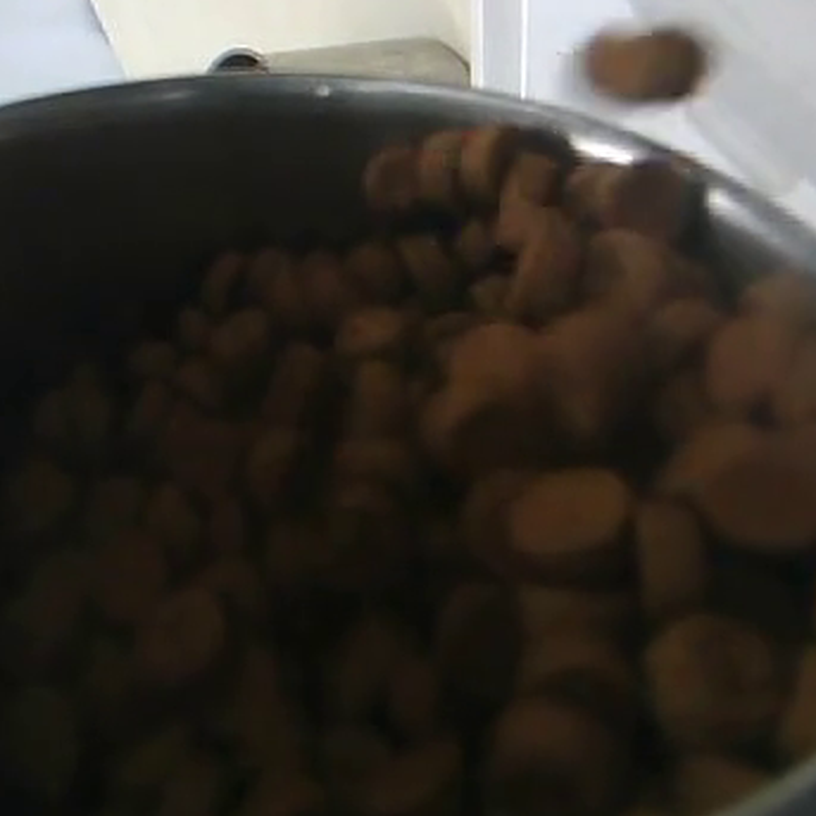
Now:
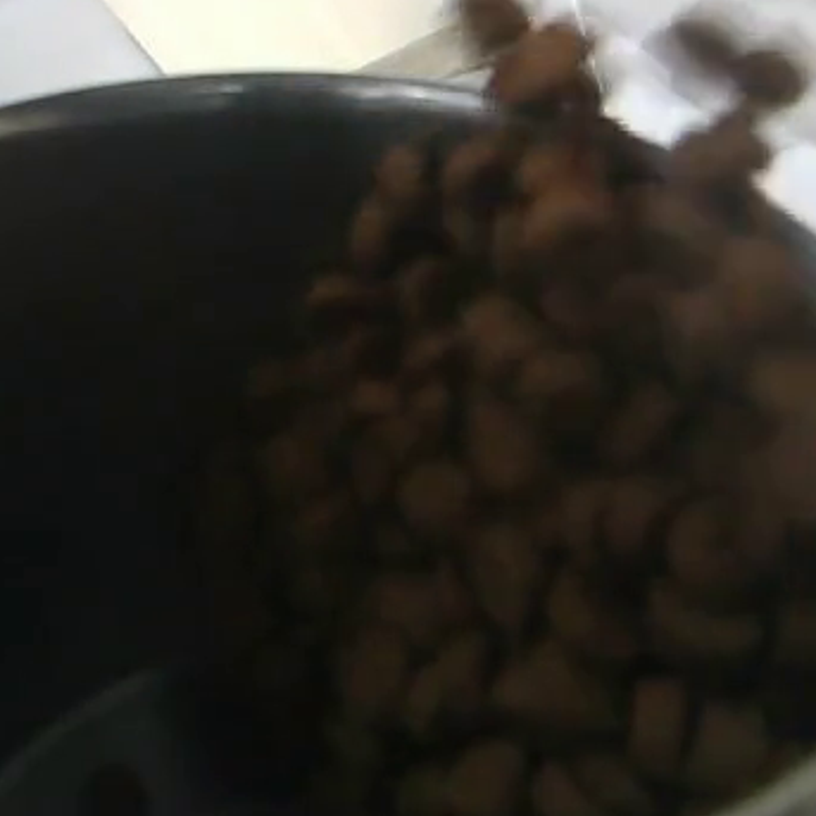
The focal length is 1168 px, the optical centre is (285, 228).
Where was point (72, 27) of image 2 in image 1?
out of view
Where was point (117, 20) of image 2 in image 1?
out of view
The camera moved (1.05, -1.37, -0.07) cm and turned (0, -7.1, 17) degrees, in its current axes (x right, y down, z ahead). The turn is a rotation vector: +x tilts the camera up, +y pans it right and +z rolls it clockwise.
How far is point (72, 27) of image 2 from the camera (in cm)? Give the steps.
Same point in image 1: out of view, so can't triangulate
Depth ≈ 74.1 cm
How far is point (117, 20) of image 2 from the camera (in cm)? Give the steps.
Same point in image 1: out of view, so can't triangulate
Depth ≈ 74.3 cm
